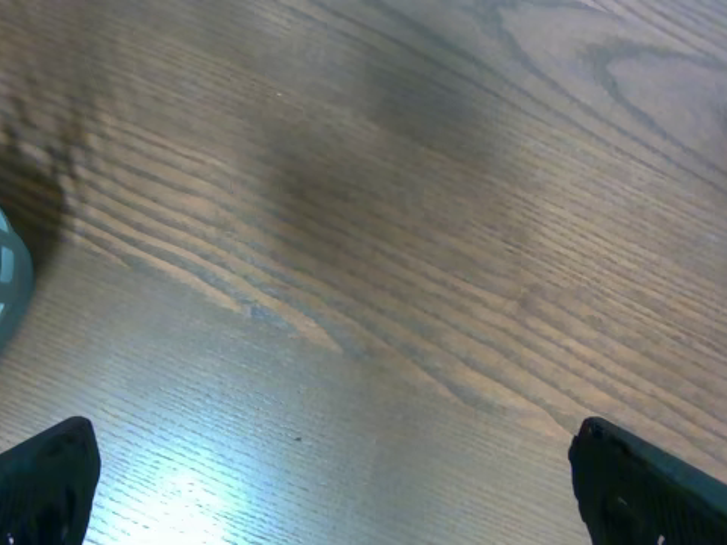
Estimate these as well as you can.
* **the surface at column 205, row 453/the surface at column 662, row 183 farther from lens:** surface at column 662, row 183
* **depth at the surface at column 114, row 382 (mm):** 268
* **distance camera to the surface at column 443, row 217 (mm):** 315
